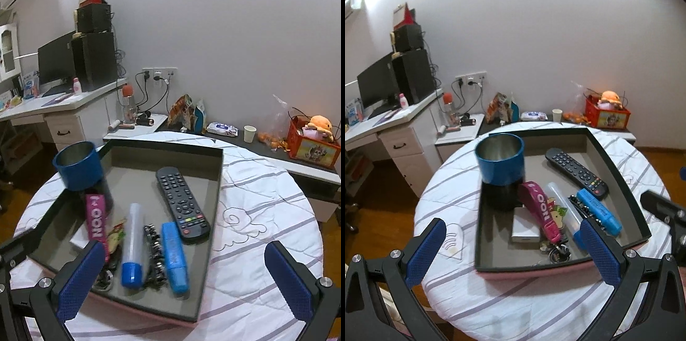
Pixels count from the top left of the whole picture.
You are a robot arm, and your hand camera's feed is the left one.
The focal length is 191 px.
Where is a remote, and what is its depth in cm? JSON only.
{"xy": [182, 205], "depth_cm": 26.8}
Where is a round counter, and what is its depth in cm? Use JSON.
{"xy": [265, 192], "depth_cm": 32.0}
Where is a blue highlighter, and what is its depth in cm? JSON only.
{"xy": [174, 258], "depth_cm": 20.7}
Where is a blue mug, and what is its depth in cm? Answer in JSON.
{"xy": [79, 164], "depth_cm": 19.8}
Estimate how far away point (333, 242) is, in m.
0.988
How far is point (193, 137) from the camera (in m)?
0.462
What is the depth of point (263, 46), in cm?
77.4
